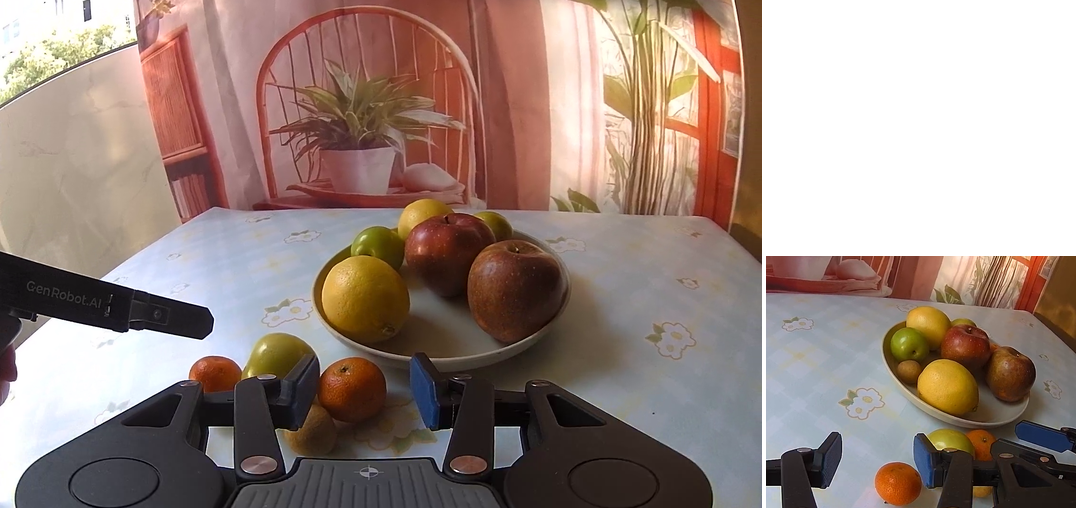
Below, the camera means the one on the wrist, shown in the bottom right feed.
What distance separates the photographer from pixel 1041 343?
51.2 cm

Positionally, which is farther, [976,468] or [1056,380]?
[1056,380]

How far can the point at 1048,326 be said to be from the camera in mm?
797

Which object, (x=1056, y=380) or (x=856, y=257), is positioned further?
(x=856, y=257)

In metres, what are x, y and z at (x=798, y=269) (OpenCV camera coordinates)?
(-0.246, -0.238, 0.456)

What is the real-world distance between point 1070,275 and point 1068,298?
0.08 meters

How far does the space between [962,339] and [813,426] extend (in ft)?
0.59

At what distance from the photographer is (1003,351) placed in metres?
0.30

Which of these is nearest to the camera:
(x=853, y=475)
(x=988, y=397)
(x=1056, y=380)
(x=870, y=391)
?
(x=853, y=475)

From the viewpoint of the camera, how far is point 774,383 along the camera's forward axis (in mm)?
238

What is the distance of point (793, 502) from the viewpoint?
5.9 cm

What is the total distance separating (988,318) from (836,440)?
0.47m

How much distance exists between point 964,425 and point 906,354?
102 mm

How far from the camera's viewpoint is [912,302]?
1.570ft

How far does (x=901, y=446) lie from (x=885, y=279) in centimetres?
43.9

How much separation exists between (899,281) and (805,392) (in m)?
0.42

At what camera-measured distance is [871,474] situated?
0.662ft

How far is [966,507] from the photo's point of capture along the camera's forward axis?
2.58 inches

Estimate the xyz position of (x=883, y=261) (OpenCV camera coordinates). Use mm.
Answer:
(-75, -264, 521)

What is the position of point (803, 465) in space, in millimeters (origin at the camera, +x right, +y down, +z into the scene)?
(-41, 31, 82)

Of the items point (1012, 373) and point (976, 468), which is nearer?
point (976, 468)

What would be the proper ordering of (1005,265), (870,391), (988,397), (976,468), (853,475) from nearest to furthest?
(976,468)
(853,475)
(870,391)
(988,397)
(1005,265)

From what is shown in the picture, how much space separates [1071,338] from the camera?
2.587 feet
